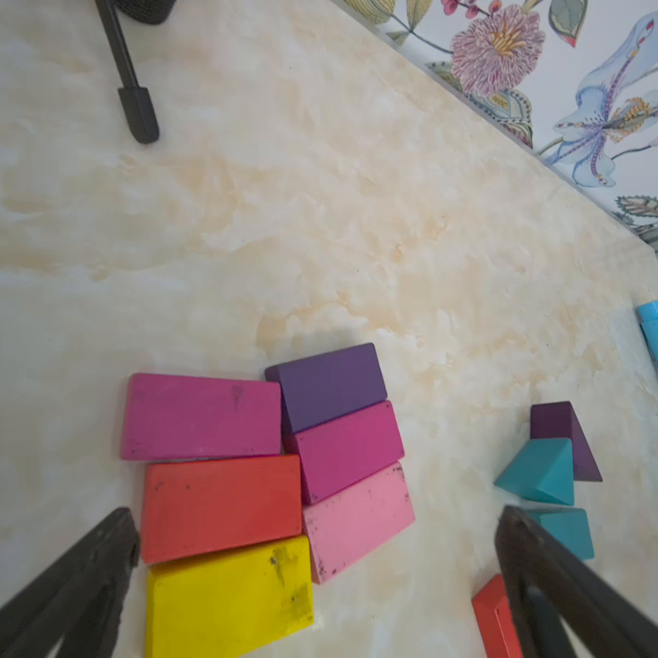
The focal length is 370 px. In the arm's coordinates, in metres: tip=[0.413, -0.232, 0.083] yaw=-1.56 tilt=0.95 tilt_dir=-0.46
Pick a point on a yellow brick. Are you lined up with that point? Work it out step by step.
Yellow brick: pixel (234, 599)
Going straight down, the gripper lands at: (238, 507)
Offset right in the image ≈ 0.001 m
Offset up in the image ≈ -0.028 m
Image right, in the arm's axes = (cos(yaw), sin(yaw)) = (cos(-1.56), sin(-1.56)) = (0.011, -1.000)
Image up, in the arm's axes = (-sin(yaw), cos(yaw)) = (1.000, 0.011)
Move = offset right × image right + offset up × image up = 0.001 × (0.011, -1.000) + (-0.028) × (1.000, 0.011) = (-0.028, -0.001) m
New position = tip + move = (0.413, -0.232) + (-0.028, -0.001) = (0.385, -0.233) m
Length of the move = √((-0.028)² + (-0.001)²) = 0.028 m
Lined up (within 0.02 m)? 0.028 ≥ 0.02, so no
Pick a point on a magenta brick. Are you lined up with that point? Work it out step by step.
Magenta brick: pixel (190, 417)
Going straight down, the gripper lands at: (238, 507)
Offset right in the image ≈ -0.022 m
Offset up in the image ≈ 0.030 m
Image right, in the arm's axes = (cos(yaw), sin(yaw)) = (cos(-1.56), sin(-1.56)) = (0.011, -1.000)
Image up, in the arm's axes = (-sin(yaw), cos(yaw)) = (1.000, 0.011)
Move = offset right × image right + offset up × image up = -0.022 × (0.011, -1.000) + 0.030 × (1.000, 0.011) = (0.030, 0.022) m
New position = tip + move = (0.413, -0.232) + (0.030, 0.022) = (0.443, -0.210) m
Length of the move = √(0.030² + 0.022²) = 0.037 m
Lined up (within 0.02 m)? 0.037 ≥ 0.02, so no
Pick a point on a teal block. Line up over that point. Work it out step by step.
Teal block: pixel (538, 476)
Going straight down, the gripper lands at: (238, 507)
Offset right in the image ≈ 0.190 m
Offset up in the image ≈ 0.007 m
Image right, in the arm's axes = (cos(yaw), sin(yaw)) = (cos(-1.56), sin(-1.56)) = (0.011, -1.000)
Image up, in the arm's axes = (-sin(yaw), cos(yaw)) = (1.000, 0.011)
Move = offset right × image right + offset up × image up = 0.190 × (0.011, -1.000) + 0.007 × (1.000, 0.011) = (0.009, -0.190) m
New position = tip + move = (0.413, -0.232) + (0.009, -0.190) = (0.422, -0.422) m
Length of the move = √(0.009² + (-0.190)²) = 0.190 m
Lined up before the move (within 0.02 m)? 0.190 ≥ 0.02, so no
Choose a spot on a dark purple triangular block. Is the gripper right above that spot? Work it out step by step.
Dark purple triangular block: pixel (552, 419)
Going straight down, the gripper lands at: (238, 507)
Offset right in the image ≈ 0.235 m
Offset up in the image ≈ 0.042 m
Image right, in the arm's axes = (cos(yaw), sin(yaw)) = (cos(-1.56), sin(-1.56)) = (0.011, -1.000)
Image up, in the arm's axes = (-sin(yaw), cos(yaw)) = (1.000, 0.011)
Move = offset right × image right + offset up × image up = 0.235 × (0.011, -1.000) + 0.042 × (1.000, 0.011) = (0.045, -0.235) m
New position = tip + move = (0.413, -0.232) + (0.045, -0.235) = (0.458, -0.467) m
Length of the move = √(0.045² + (-0.235)²) = 0.239 m
Lined up (within 0.02 m)? 0.239 ≥ 0.02, so no
